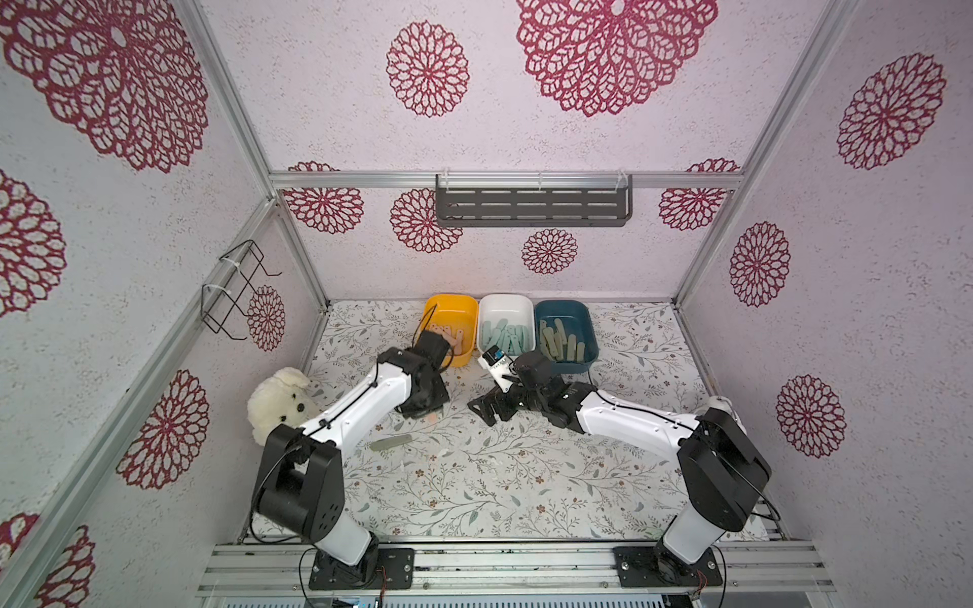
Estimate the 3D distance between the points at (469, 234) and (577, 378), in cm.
51.4
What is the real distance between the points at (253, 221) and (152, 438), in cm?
51.8
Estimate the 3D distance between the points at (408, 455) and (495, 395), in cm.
30.9
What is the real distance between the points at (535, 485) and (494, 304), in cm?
54.1
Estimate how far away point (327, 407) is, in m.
0.99
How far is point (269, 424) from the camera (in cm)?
76.6
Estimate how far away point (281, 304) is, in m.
1.04
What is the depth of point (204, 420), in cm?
76.0
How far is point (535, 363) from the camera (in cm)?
66.3
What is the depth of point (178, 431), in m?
0.69
